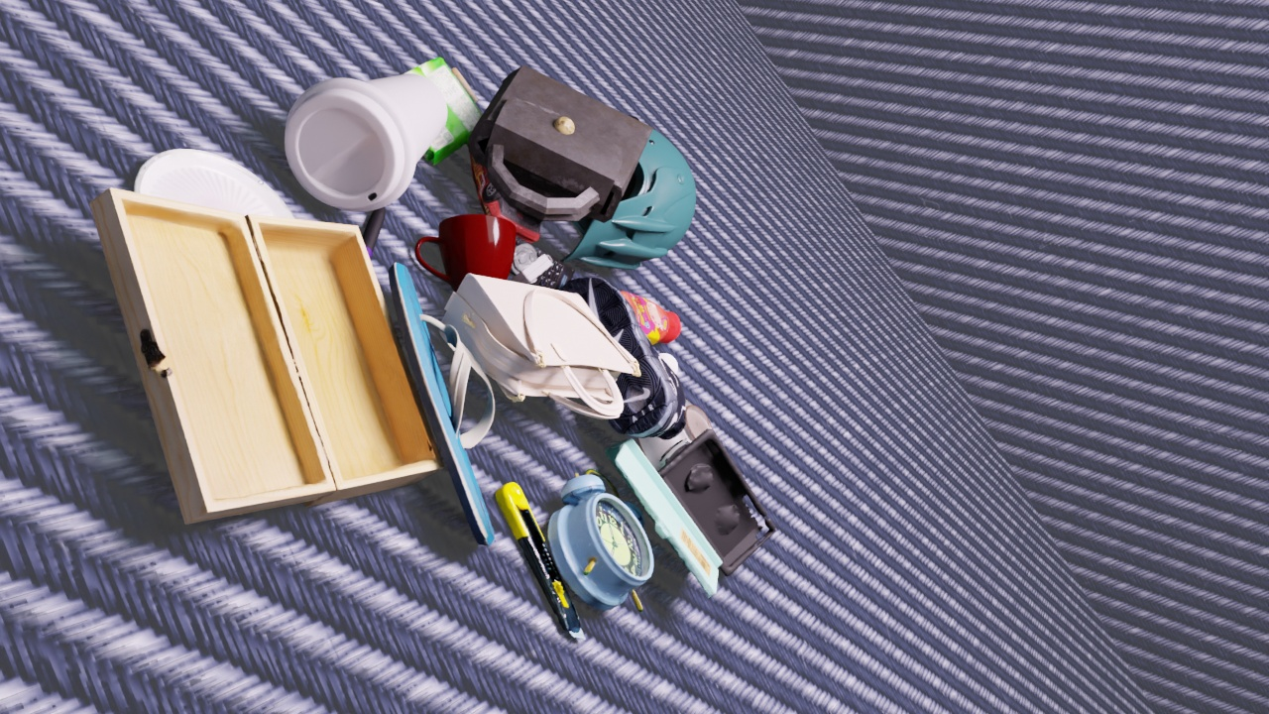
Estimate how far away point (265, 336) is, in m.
0.705
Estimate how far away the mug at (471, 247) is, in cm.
101.7
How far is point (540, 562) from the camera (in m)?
0.896
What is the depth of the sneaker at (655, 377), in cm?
114.6
